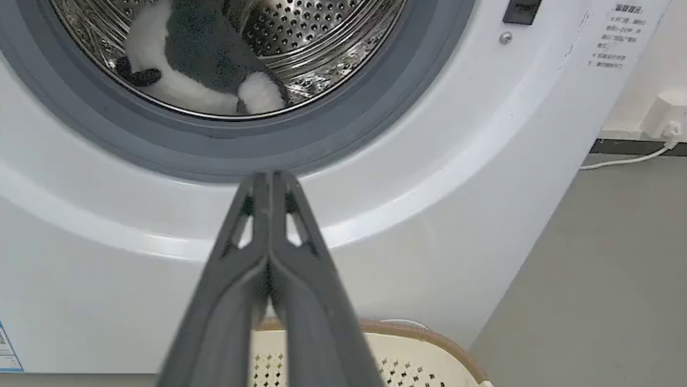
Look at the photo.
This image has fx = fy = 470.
Measured from the camera, the point at (530, 327) is 74.7 centimeters away.
Taking depth into account, the point at (622, 127) and the point at (605, 69) are 87.9 centimeters apart.
A straight line from the point at (9, 206) to the point at (592, 17) would be 46.3 centimeters long.
Of the two, the point at (9, 206) and the point at (110, 285), the one nearest the camera is the point at (9, 206).
The camera is separated from the point at (592, 17) by 33.1 centimeters.
The depth at the point at (622, 127) is 112.5 centimeters.
The depth at the point at (199, 42) is 47.7 centimeters.
